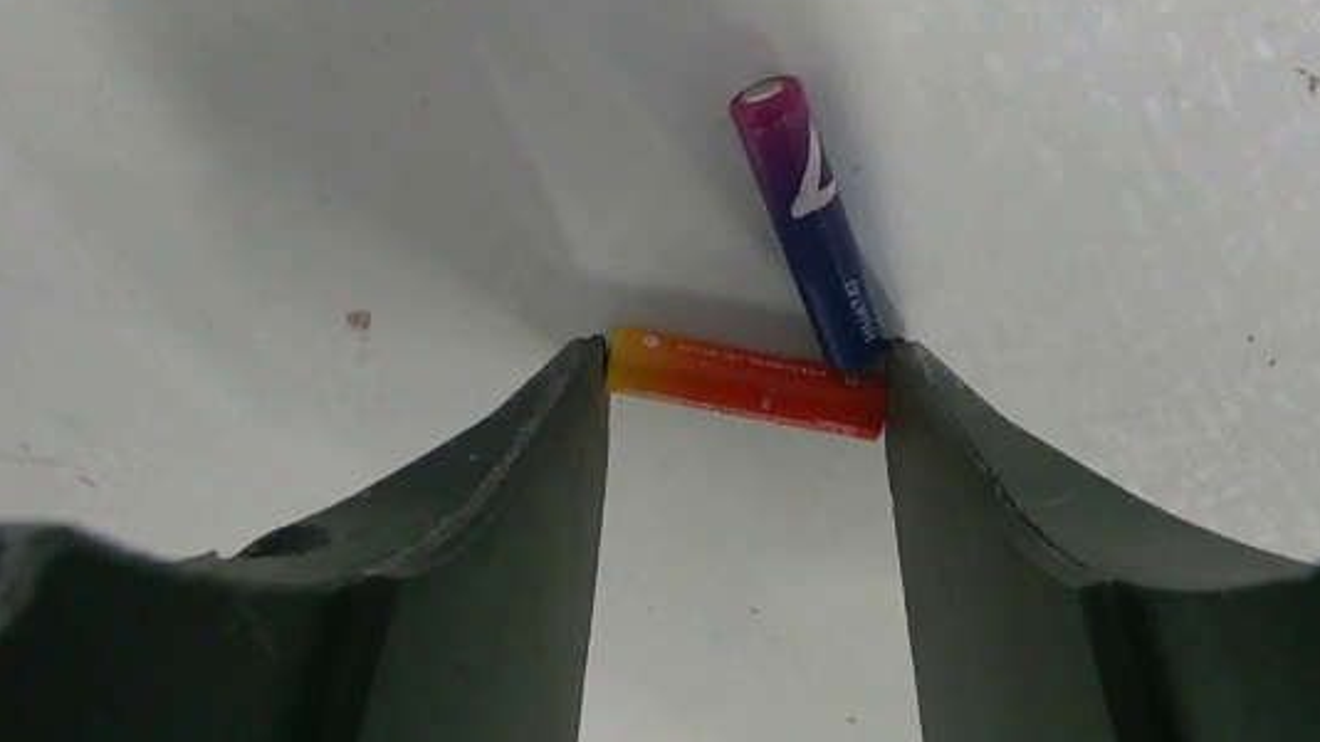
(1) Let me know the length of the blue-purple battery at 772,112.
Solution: Approximately 2 inches
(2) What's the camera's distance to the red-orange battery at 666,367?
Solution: Approximately 6 inches
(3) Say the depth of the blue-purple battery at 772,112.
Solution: Approximately 5 inches
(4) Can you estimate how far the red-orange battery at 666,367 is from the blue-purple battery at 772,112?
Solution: Approximately 2 inches
